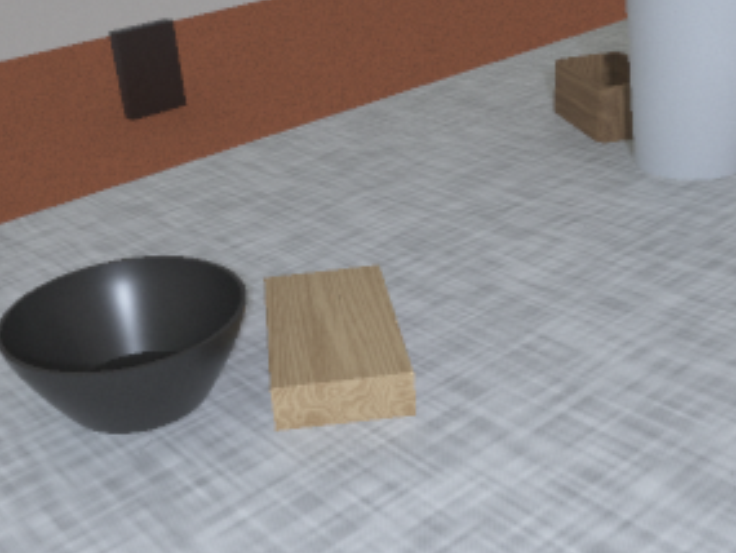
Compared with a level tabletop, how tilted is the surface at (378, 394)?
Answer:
90°
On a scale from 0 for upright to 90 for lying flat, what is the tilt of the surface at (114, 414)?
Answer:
30°
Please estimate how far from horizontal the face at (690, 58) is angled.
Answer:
83°
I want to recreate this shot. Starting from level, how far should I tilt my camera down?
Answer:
26°
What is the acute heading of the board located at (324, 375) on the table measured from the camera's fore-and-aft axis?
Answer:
5°
